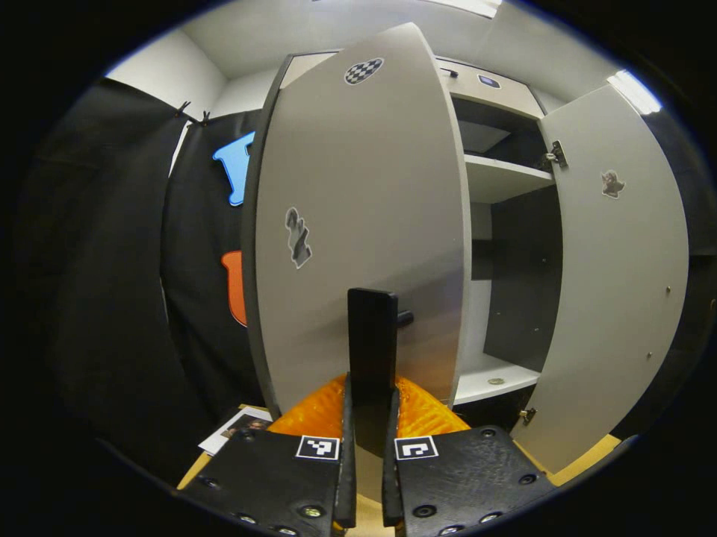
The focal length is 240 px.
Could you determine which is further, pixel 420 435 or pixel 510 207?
pixel 510 207

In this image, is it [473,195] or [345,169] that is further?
[473,195]

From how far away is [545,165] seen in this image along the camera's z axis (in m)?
0.290

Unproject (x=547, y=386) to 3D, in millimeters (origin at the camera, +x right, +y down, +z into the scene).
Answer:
(332, 239, 273)

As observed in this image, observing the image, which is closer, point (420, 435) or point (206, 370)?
point (420, 435)

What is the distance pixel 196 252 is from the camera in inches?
27.48

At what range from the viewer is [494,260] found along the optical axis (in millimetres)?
536

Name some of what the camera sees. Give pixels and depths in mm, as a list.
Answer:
- printed sheet (234, 424): 489 mm

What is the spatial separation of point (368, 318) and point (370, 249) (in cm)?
5.9

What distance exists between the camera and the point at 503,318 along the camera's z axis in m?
0.480

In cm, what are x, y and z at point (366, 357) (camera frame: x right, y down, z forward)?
(0.4, 5.6, 12.4)

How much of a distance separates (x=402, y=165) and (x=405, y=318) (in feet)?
0.394

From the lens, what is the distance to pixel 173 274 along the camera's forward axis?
2.225ft

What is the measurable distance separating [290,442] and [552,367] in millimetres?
436

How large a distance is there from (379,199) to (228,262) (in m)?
0.715

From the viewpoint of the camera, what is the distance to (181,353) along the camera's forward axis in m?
0.679

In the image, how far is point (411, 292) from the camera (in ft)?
0.507

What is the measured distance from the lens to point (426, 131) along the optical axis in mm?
146
